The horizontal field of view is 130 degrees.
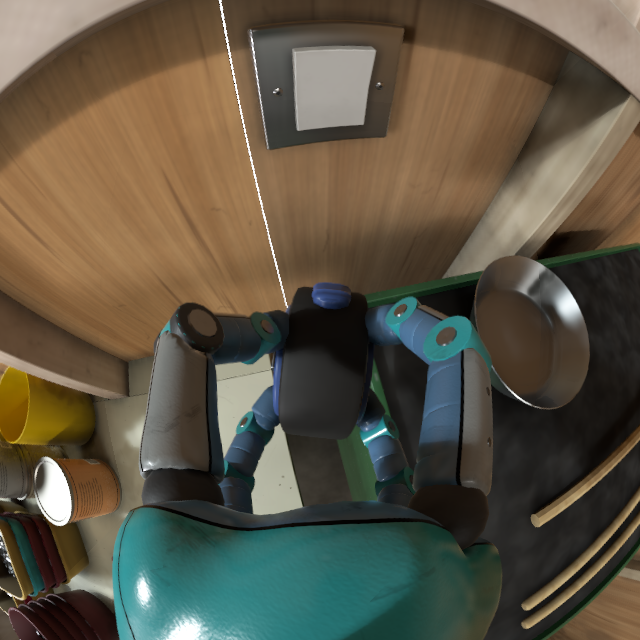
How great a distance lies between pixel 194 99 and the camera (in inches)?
4.63

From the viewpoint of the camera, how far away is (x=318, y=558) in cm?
2.3

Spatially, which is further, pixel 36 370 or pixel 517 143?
pixel 36 370

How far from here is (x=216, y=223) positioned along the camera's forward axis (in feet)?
0.722

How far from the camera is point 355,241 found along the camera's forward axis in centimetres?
29.4

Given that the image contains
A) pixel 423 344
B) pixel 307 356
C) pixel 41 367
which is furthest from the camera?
pixel 41 367

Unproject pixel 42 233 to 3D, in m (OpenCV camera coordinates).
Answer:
(-0.238, -0.074, 0.148)

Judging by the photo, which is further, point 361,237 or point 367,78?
point 361,237

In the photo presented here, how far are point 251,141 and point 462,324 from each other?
0.173m

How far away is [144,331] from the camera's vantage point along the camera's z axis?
355mm

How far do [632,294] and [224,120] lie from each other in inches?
23.78

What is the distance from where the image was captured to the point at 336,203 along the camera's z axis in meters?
0.235

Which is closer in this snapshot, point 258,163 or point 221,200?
point 258,163

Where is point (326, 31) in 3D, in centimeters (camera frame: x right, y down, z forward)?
(0.3, -14.9, 9.1)

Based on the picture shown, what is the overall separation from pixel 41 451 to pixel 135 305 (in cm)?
38.5

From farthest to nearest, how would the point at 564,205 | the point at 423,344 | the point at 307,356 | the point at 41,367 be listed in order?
1. the point at 41,367
2. the point at 564,205
3. the point at 307,356
4. the point at 423,344

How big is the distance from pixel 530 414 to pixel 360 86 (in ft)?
0.981

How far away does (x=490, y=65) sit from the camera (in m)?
0.114

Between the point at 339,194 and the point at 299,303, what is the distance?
0.509 feet

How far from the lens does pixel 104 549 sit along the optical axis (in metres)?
0.285

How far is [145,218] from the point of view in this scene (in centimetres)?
18.8

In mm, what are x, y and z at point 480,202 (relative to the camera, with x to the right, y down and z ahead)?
(183, -134, 265)

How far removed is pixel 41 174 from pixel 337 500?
4.055 ft
